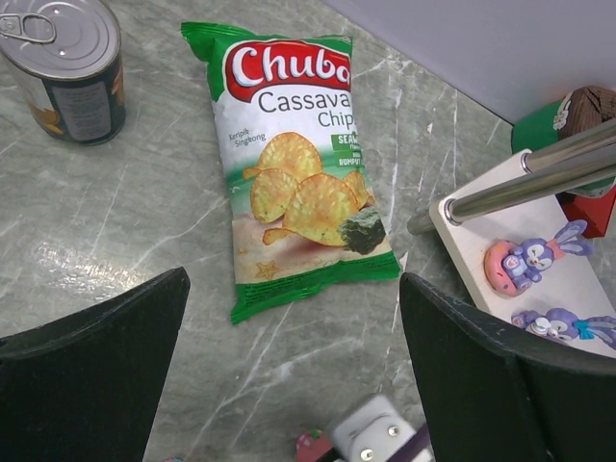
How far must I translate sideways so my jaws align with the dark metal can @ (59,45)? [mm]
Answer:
Estimate: 158 mm left.
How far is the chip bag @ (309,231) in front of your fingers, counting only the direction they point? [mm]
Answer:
That'd be 129 mm.
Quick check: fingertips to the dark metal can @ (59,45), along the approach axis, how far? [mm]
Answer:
166 mm ahead.
